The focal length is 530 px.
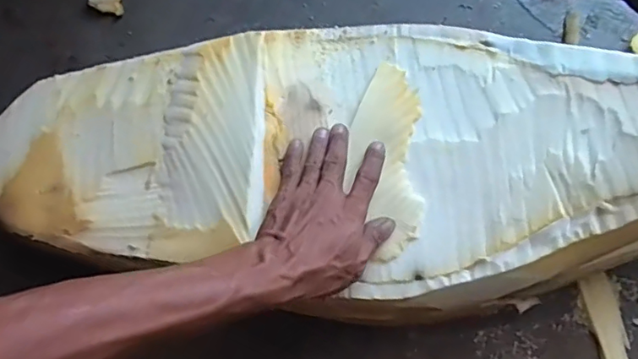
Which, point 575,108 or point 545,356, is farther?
point 545,356

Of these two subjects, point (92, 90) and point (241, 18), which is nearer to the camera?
point (92, 90)

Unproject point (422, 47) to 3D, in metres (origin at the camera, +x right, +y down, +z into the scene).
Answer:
(0.111, -0.138, 0.549)

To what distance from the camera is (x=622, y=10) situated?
0.653 meters

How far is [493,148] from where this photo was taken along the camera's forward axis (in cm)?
49.9

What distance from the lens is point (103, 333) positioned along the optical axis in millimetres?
334

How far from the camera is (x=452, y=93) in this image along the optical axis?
52.7 centimetres

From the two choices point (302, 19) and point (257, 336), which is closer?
point (257, 336)

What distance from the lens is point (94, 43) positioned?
66.4 centimetres

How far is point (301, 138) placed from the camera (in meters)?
0.523

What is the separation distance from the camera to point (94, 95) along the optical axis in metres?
0.556

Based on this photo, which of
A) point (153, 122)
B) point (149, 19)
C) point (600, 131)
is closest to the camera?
point (600, 131)

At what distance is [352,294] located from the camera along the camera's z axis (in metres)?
0.490

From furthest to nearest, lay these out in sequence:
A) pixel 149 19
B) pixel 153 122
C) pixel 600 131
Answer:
pixel 149 19, pixel 153 122, pixel 600 131

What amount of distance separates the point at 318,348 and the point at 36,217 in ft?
0.994

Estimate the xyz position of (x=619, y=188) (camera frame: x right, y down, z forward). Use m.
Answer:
(0.269, 0.008, 0.456)

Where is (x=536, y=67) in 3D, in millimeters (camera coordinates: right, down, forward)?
(217, -112, 512)

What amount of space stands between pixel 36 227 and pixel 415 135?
37.0cm

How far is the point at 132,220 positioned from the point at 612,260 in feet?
1.525

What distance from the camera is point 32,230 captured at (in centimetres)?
52.5

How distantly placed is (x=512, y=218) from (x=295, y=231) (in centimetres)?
20.1

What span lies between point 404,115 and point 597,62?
192 mm

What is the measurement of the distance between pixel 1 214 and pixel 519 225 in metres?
0.484
